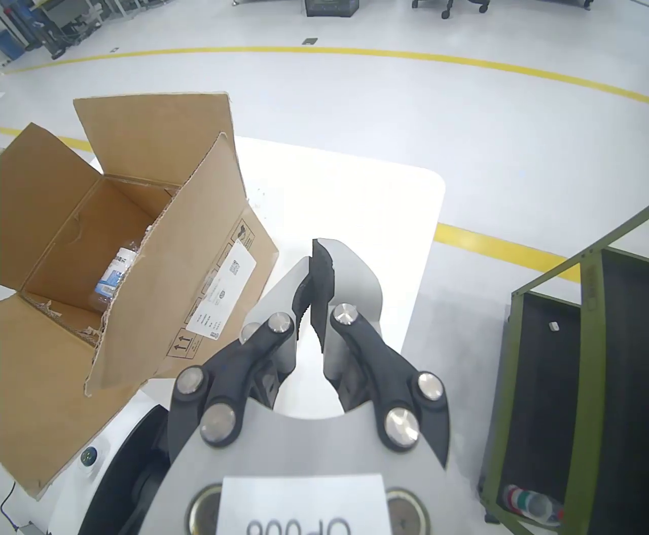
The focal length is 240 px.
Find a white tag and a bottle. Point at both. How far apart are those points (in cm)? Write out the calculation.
White tag: pixel (215, 309), depth ≈ 31.0 cm
Bottle: pixel (102, 294), depth ≈ 41.7 cm
Difference in the image plane ≈ 24.7 cm
Depth difference = 41.7 - 31.0 = 10.7 cm
Straight-line distance = √(difference in the image plane² + depth difference²) = √(24.7² + 10.7²) = 26.9 cm
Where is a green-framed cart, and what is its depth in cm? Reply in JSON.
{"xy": [546, 389], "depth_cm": 69.9}
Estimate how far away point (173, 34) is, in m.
2.493
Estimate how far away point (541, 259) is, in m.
0.988
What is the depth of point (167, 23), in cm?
271.7
